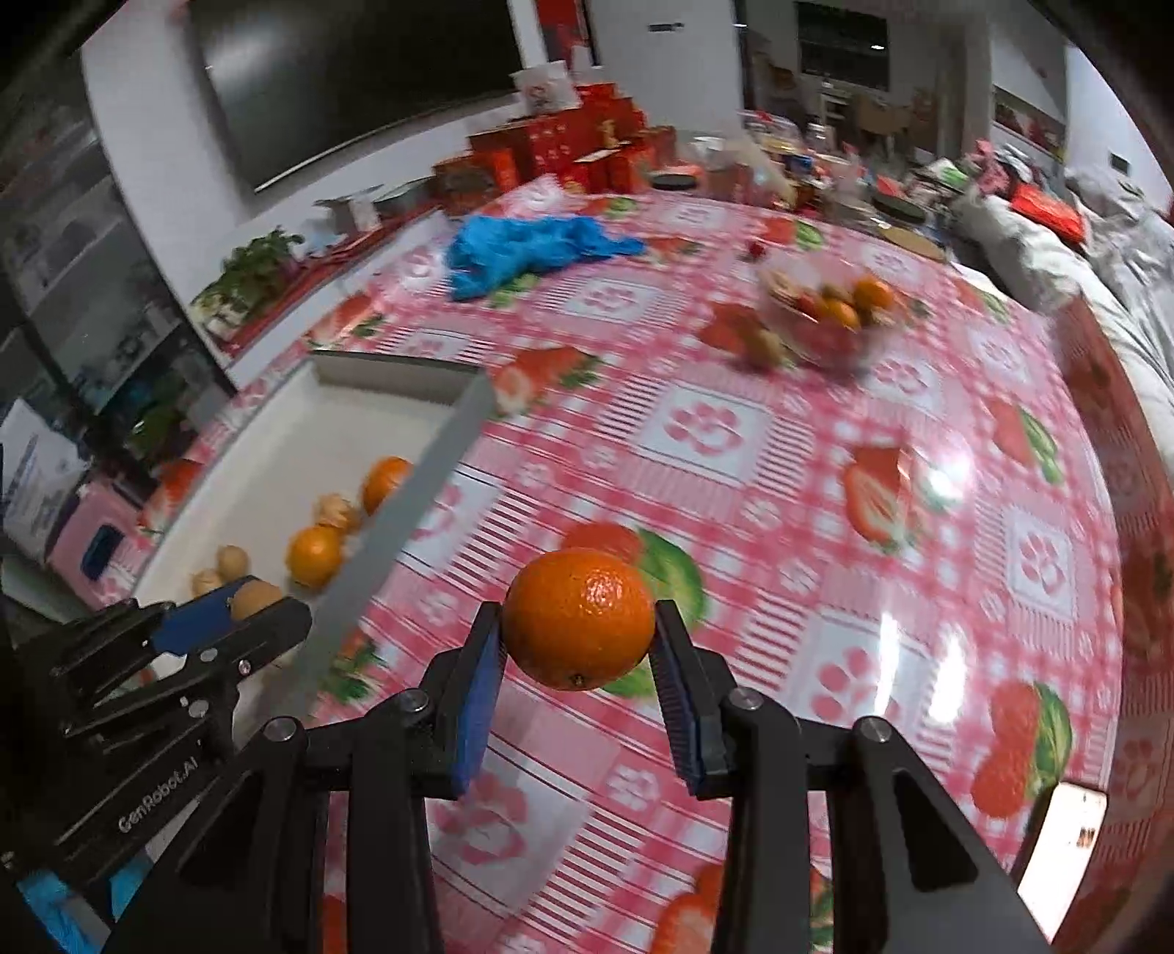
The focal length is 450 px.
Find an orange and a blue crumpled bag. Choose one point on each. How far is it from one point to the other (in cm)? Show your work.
Orange: at (580, 617), depth ≈ 10.1 cm
Blue crumpled bag: at (529, 246), depth ≈ 40.1 cm
Offset across the image ≈ 28.6 cm
Depth offset = 40.1 - 10.1 = 30.0 cm
Distance = sqrt(offset across the image^2 + depth offset^2) = sqrt(28.6^2 + 30.0^2) = 41.4 cm
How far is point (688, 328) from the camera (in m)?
0.330
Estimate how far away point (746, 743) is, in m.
0.065
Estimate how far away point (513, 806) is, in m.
0.160
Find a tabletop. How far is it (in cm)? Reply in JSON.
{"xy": [734, 470], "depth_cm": 24.4}
